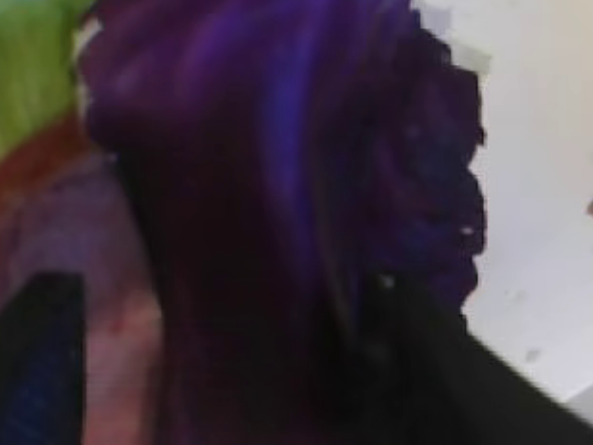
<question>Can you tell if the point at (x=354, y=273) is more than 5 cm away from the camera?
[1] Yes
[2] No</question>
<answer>1</answer>
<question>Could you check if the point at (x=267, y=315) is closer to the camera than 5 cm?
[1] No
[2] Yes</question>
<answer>1</answer>
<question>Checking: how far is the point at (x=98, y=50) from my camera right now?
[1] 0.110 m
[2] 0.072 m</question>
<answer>1</answer>
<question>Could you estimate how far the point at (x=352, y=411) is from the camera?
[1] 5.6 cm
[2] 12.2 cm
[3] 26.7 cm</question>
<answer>2</answer>
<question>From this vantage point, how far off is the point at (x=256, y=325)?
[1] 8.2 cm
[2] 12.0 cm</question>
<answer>2</answer>
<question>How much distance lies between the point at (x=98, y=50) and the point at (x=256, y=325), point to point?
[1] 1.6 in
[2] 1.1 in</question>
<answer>1</answer>
